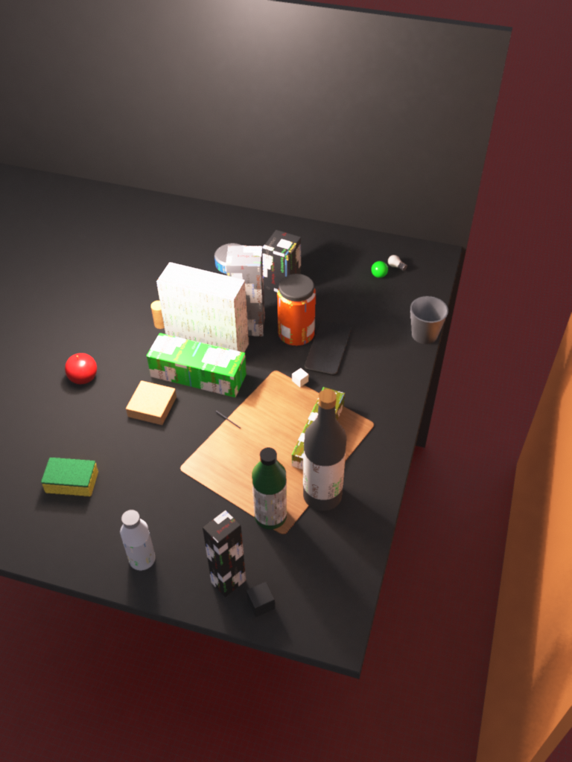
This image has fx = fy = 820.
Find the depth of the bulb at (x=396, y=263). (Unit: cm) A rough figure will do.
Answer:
201
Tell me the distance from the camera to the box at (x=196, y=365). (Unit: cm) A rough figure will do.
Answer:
173
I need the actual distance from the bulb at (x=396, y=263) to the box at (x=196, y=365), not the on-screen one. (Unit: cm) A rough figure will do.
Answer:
60
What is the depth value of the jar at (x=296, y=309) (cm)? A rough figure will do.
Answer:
177
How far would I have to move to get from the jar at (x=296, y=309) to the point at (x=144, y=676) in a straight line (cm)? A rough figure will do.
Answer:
115
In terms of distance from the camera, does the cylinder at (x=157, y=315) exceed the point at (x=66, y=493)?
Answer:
yes
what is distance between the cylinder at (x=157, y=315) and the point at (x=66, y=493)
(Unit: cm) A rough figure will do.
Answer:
48
